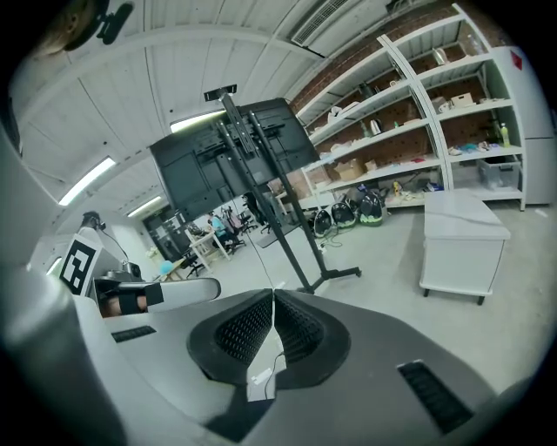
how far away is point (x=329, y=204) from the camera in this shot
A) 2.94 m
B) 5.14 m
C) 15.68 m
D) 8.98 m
A)

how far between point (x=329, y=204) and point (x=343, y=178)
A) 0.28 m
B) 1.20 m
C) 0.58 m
B)

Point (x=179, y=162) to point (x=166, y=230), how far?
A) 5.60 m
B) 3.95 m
A)

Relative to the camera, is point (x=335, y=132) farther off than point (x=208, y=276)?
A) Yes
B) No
B)

